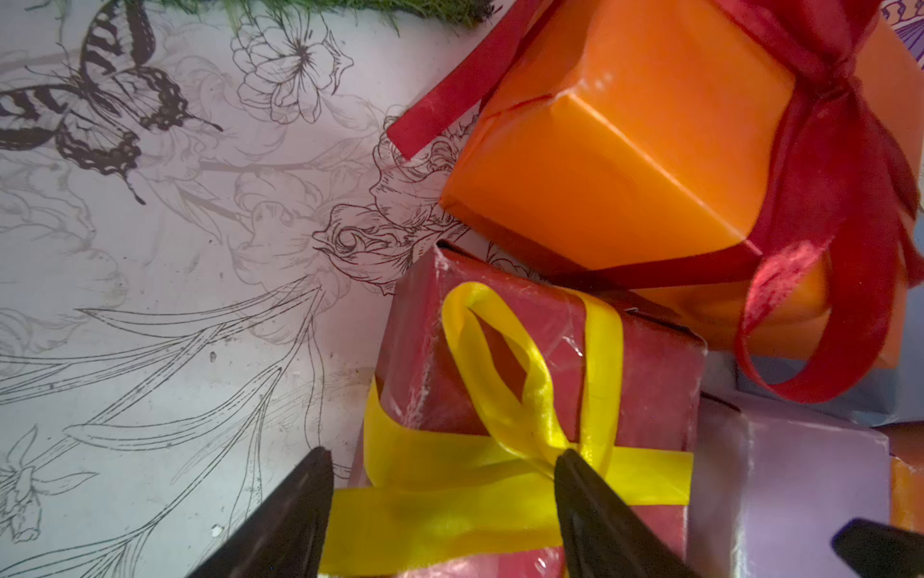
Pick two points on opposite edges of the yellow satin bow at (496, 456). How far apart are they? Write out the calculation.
Actual span ≈ 7.7 cm
Endpoints: (467, 283), (513, 551)
Apparent span = √((513 − 467)² + (551 − 283)²) = 272 px
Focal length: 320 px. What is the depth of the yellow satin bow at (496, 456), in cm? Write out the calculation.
Depth = focal length × actual span / apparent span = 320 × 7.7 / 272 = 9.1 cm
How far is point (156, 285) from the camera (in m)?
0.143
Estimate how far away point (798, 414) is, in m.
0.164
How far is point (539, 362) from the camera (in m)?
0.103
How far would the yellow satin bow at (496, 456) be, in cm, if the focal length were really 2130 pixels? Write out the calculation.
Depth = focal length × actual span / apparent span = 2130 × 7.7 / 272 = 60.3 cm
